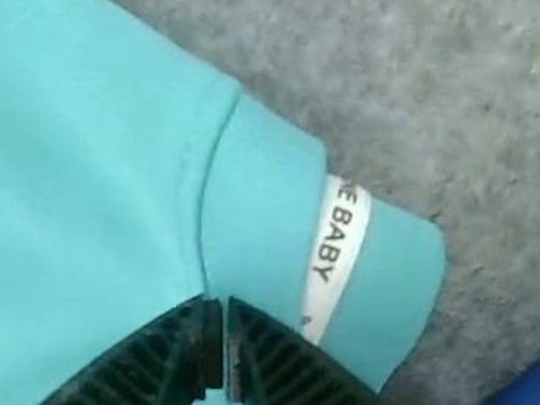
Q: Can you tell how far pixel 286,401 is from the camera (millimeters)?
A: ~101 mm
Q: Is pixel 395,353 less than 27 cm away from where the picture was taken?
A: yep
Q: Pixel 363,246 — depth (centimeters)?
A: ~12.6 cm
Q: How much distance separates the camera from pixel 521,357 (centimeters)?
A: ~14.8 cm
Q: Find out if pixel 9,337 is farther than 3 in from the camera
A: yep
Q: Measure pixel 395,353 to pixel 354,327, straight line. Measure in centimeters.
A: ~1.0 cm
